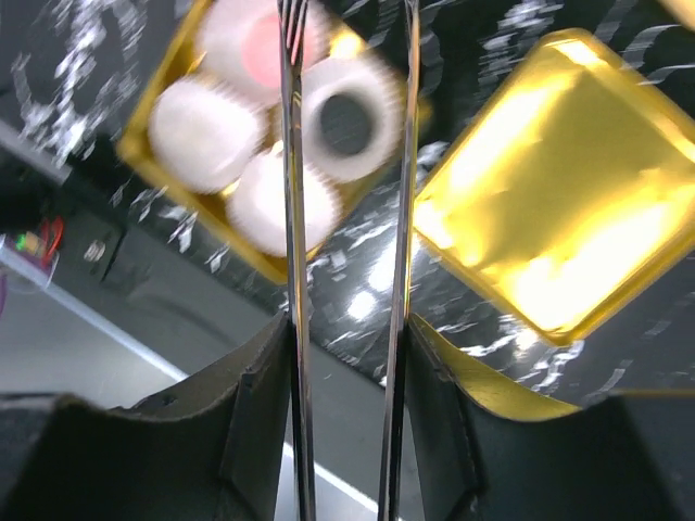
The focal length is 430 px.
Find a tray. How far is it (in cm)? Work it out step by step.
Position in the image: (558, 205)
Edges: (478, 116), (664, 271)
Size in the image = √((664 - 478)² + (271 - 116)²) = 242 px
Actual size ≈ 17.7 cm
Depth = focal length × actual size / size in the image = 430 × 17.7 / 242 = 31.5 cm
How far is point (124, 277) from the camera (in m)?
0.41
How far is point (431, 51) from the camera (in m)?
0.30
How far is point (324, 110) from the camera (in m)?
0.31
